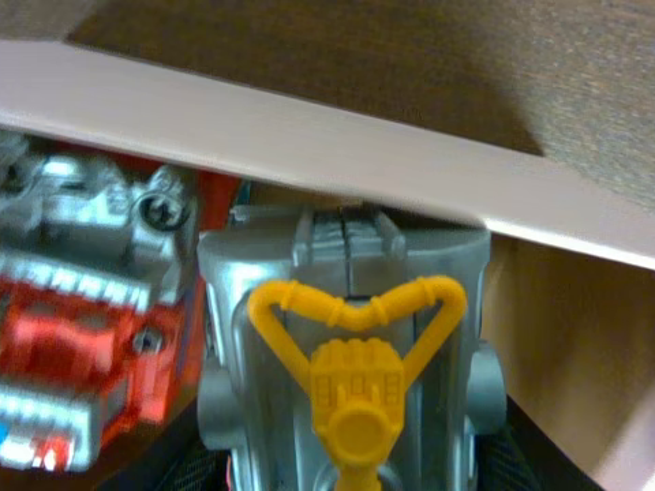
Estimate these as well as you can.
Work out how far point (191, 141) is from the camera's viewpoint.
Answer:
I'd estimate 8 cm.
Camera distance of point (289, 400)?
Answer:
Roughly 7 cm from the viewpoint.
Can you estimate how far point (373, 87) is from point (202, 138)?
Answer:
Roughly 9 cm.
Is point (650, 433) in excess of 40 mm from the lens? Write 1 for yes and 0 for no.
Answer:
1
